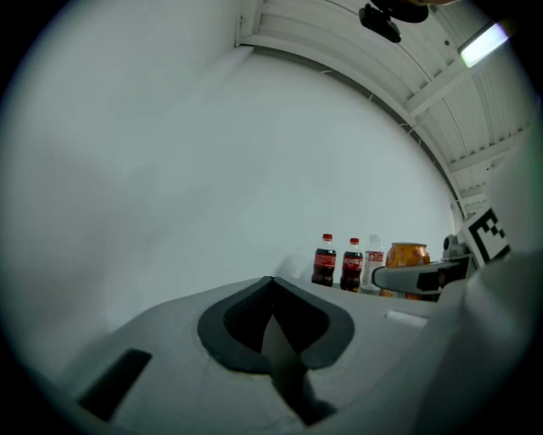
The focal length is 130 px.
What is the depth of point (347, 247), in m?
0.497
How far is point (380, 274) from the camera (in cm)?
11.9
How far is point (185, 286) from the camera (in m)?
0.343
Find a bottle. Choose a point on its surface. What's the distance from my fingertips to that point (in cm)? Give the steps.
Where the fingertips would meet: pixel (281, 273), depth ≈ 11.0 cm
Bottle: pixel (325, 256), depth ≈ 32.7 cm
Ahead = object depth - fingertip depth = 32.7 - 11.0 = 21.7 cm
Right of the fingertips ≈ 13.7 cm
Down from the fingertips ≈ 6.1 cm
Distance = sqrt(ahead^2 + right^2 + down^2) = sqrt(21.7^2 + 13.7^2 + 6.1^2) = 26.4 cm
